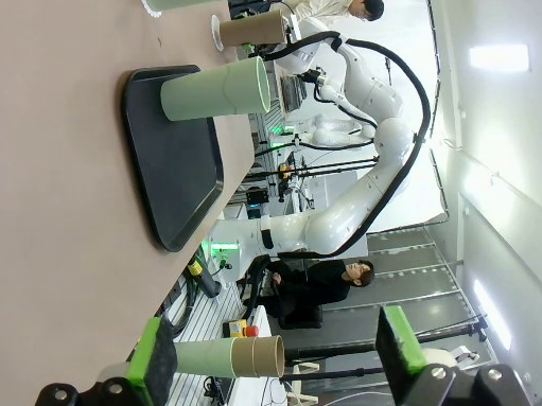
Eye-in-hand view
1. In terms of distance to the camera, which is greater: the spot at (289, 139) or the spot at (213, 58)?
The spot at (289, 139).
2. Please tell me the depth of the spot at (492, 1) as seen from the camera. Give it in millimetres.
Roughly 2524 millimetres.
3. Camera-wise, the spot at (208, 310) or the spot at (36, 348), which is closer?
The spot at (36, 348).
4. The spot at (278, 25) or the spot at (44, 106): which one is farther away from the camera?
The spot at (278, 25).
